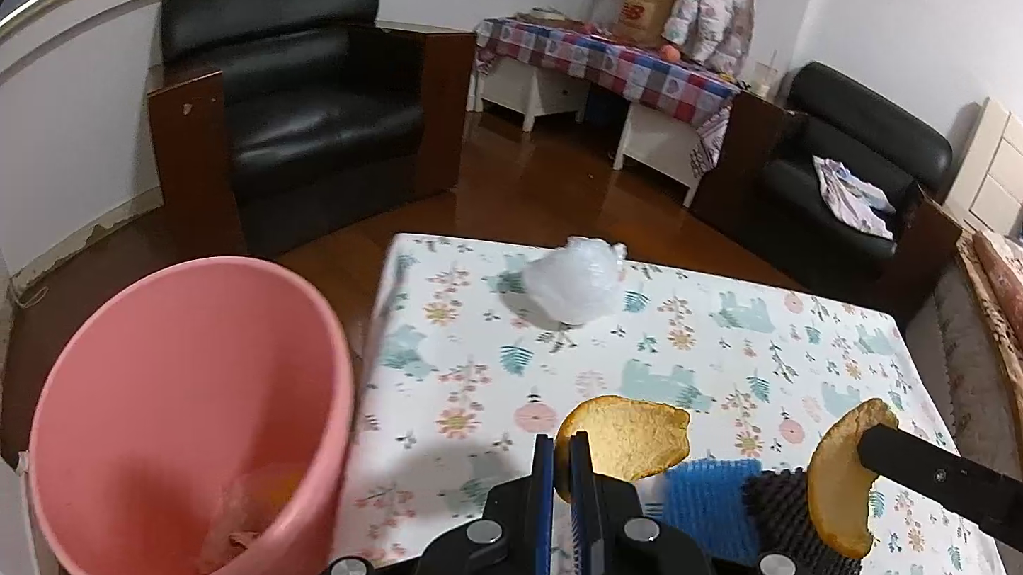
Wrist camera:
Prompt: In the wrist camera image, does the patterned cover near (465, 379) need to be moved right or left to be at the pink plastic tub near (205, 386)?
1) right
2) left
Response: 2) left

Prompt: With the gripper camera view in mind, would the tied white plastic bag near (575, 283) be narrower than 100 millimeters?
1) Yes
2) No
Response: 1) Yes

Prompt: So in this shot, is the tied white plastic bag near (575, 283) right or left of the pink plastic tub near (205, 386)?
1) left
2) right
Response: 2) right

Prompt: In the image, does the tied white plastic bag near (575, 283) appear up or down from the pink plastic tub near (205, 386)?
1) up
2) down
Response: 1) up

Prompt: in the photo, does the patterned cover near (465, 379) have to go down or up to get to the tied white plastic bag near (575, 283)?
1) up
2) down
Response: 1) up

